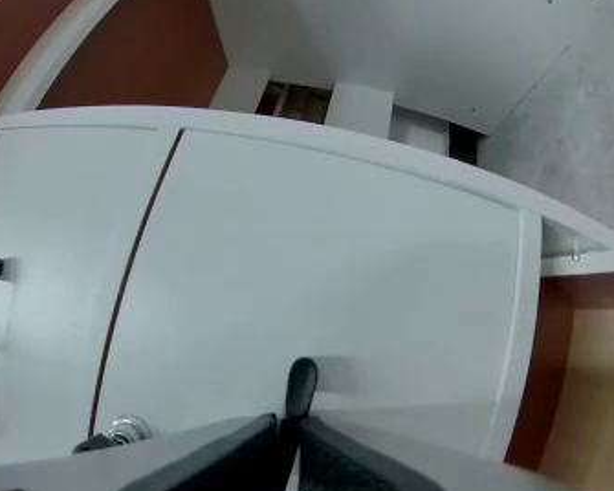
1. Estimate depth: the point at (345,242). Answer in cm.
~11.5 centimeters
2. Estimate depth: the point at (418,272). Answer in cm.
~11.2 centimeters
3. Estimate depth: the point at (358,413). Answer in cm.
~9.6 centimeters
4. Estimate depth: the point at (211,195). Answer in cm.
~12.0 centimeters
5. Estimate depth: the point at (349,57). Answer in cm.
~58.7 centimeters
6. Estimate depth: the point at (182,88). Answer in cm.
~50.8 centimeters
